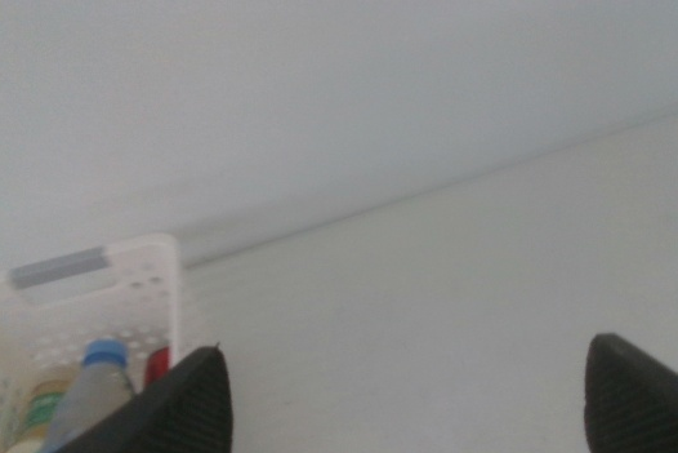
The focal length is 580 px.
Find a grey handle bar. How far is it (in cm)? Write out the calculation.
Pixel: (57, 269)
Edge pixels: (11, 281), (105, 256)
Size in the image = √((105 - 11)² + (281 - 256)²) = 97 px
Physical size ≈ 7.3 cm
Depth = focal length × physical size / size in the image = 580 × 7.3 / 97 = 43.6 cm
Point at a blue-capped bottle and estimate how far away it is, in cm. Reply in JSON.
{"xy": [97, 378], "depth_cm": 44.2}
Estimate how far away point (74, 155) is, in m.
0.506
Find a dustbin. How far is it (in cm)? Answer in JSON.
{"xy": [147, 279], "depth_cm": 47.3}
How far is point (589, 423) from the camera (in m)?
0.118
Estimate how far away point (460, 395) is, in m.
0.490
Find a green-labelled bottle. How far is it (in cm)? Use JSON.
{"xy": [41, 416], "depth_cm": 46.4}
